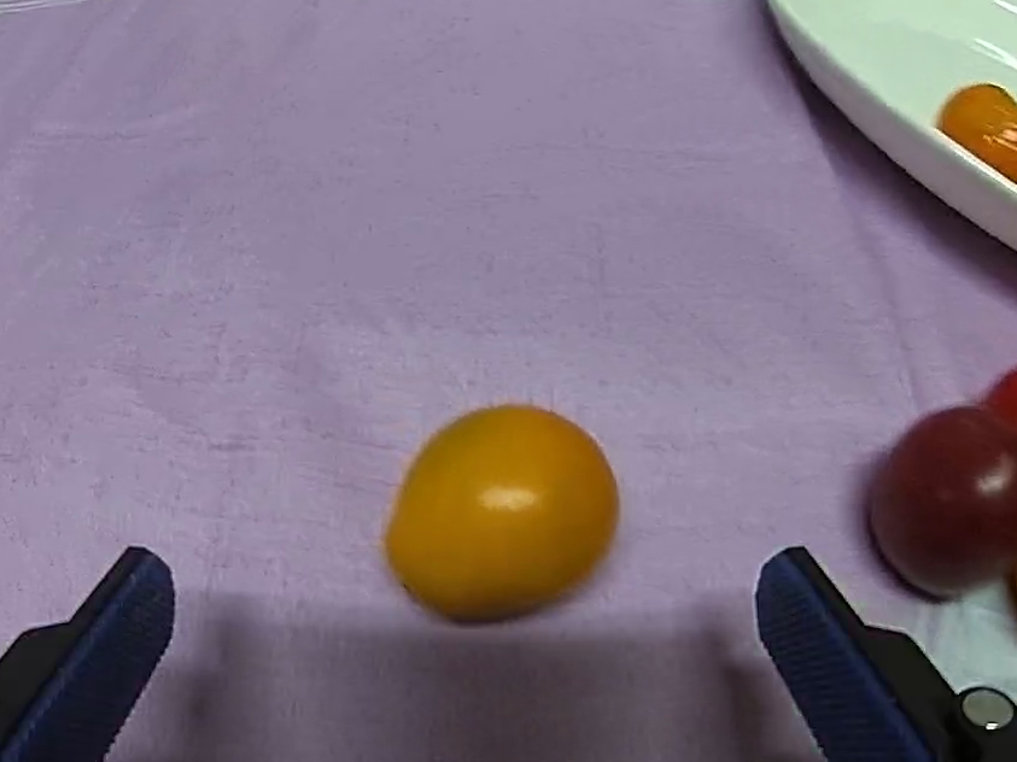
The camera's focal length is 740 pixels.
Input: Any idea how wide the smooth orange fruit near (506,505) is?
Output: roughly 4.1 cm
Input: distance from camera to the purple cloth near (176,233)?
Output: roughly 19.1 cm
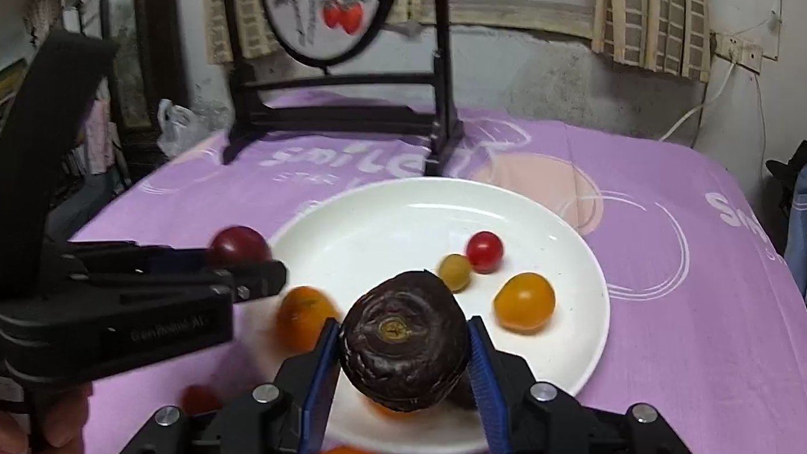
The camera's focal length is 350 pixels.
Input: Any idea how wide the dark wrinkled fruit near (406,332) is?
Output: roughly 4.2 cm
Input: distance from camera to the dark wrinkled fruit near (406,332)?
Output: roughly 10.6 cm
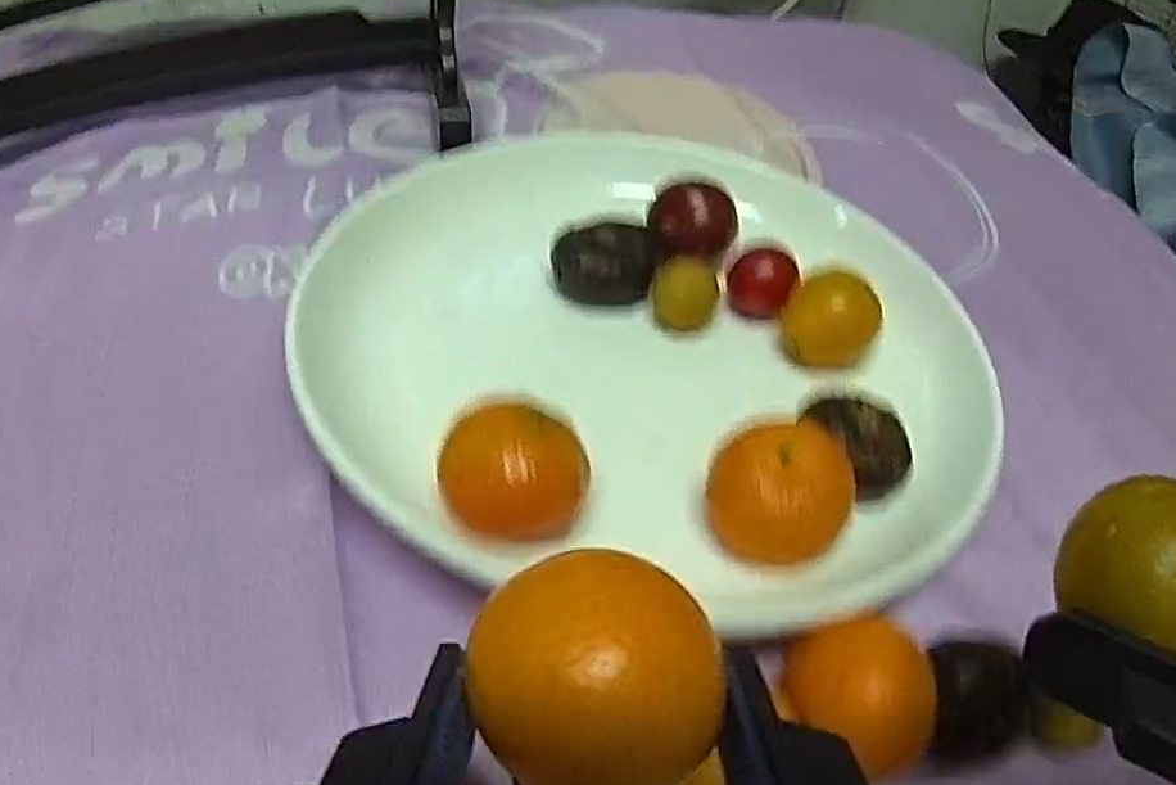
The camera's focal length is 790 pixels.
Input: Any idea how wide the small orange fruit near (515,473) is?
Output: roughly 4.2 cm
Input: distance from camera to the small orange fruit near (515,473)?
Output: roughly 21.1 cm
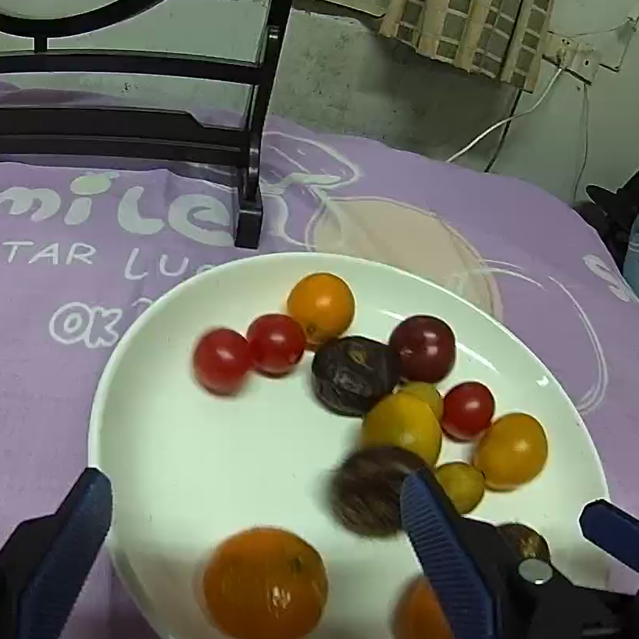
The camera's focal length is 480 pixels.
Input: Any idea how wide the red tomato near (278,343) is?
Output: roughly 2.7 cm
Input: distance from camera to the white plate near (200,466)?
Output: roughly 20.3 cm
